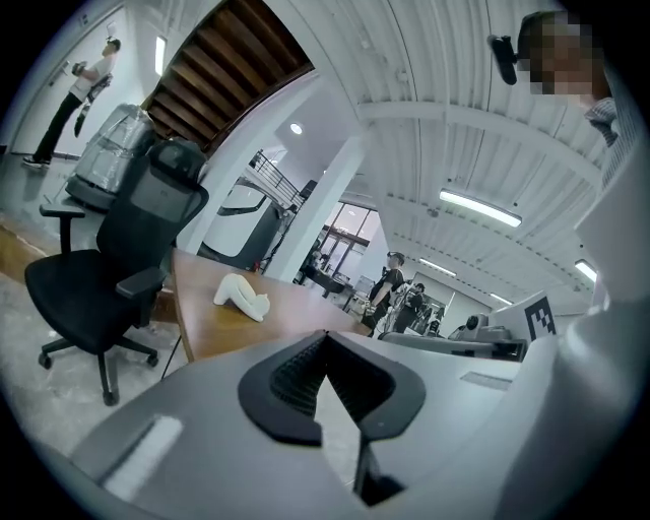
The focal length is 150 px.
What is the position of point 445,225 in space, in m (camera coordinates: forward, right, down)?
(2.668, 2.498, -0.668)

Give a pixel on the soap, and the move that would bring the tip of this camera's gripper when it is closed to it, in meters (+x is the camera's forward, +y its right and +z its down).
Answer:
(242, 298), offset (0.272, -0.233, 0.056)

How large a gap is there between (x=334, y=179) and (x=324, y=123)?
179.64 inches

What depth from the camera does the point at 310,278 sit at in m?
2.050

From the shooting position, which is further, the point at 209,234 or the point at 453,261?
the point at 453,261

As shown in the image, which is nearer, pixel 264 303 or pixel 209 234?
pixel 264 303

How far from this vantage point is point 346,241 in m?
6.085

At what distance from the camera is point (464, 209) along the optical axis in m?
1.983

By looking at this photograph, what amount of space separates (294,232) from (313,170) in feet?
21.187

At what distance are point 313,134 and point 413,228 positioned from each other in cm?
501.1

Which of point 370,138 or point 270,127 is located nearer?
point 270,127

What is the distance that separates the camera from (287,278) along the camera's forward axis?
159.8cm

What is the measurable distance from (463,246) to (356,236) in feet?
12.191

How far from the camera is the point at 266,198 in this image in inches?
60.49

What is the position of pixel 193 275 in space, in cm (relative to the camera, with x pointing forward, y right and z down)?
(38.7, -40.6, 5.5)

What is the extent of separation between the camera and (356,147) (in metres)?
1.632

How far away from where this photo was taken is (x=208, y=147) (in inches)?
68.57

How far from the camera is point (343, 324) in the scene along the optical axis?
2.642 feet
